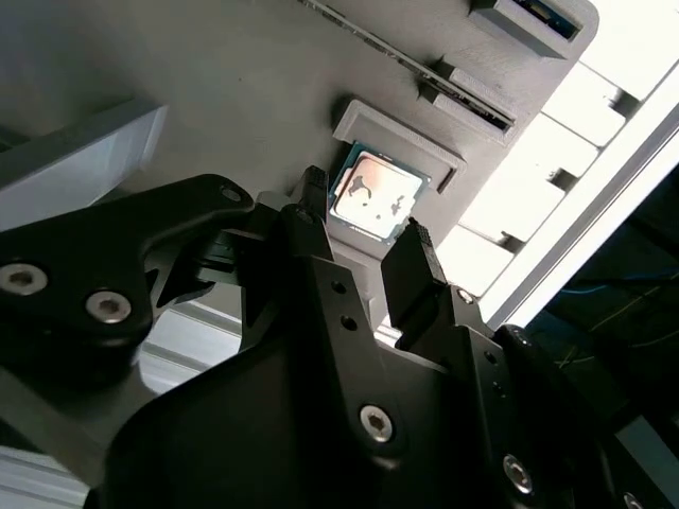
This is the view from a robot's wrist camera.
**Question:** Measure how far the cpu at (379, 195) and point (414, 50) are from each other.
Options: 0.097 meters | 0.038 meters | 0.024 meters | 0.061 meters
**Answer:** 0.061 meters

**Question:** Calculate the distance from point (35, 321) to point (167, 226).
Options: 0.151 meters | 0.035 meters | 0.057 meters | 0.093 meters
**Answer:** 0.035 meters

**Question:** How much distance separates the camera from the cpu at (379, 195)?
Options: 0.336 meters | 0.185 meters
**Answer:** 0.185 meters

